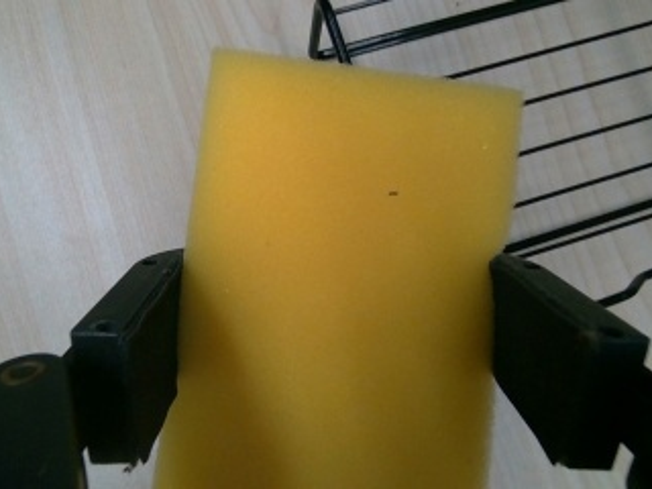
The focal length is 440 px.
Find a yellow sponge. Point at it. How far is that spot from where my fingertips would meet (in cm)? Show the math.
Where the fingertips would meet: at (323, 270), depth: about 11.2 cm
Yellow sponge: at (357, 168), depth: about 7.9 cm
Forward = object depth - fingertip depth = 7.9 - 11.2 = -3.3 cm
Right of the fingertips: about 0.3 cm
Down from the fingertips: about -2.0 cm
Total distance = sqrt(forward^2 + right^2 + down^2) = sqrt((-3.3)^2 + 0.3^2 + (-2.0)^2) = 3.9 cm
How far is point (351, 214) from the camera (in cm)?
7.9
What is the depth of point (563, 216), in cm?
19.7
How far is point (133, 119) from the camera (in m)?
0.189
